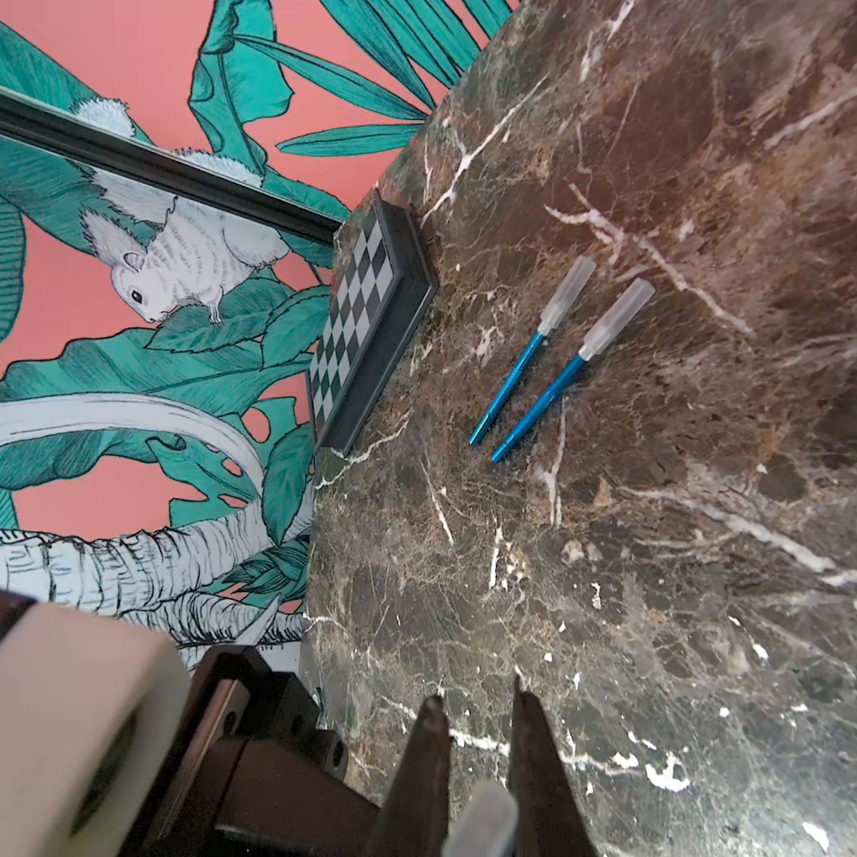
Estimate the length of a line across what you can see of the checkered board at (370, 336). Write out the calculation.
Actual span ≈ 26.2 cm
Opposite edges: (343, 455), (400, 208)
Span in the image = √((400 − 343)² + (455 − 208)²) = 253 px
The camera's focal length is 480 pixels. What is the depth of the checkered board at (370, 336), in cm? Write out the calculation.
Depth = focal length × actual span / span in the image = 480 × 26.2 / 253 = 49.7 cm
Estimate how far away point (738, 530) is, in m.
0.194
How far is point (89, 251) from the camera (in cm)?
59.0
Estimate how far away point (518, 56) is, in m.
0.356
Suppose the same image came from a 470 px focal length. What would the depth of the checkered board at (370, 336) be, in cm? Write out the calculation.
Depth = focal length × actual span / span in the image = 470 × 26.2 / 253 = 48.7 cm
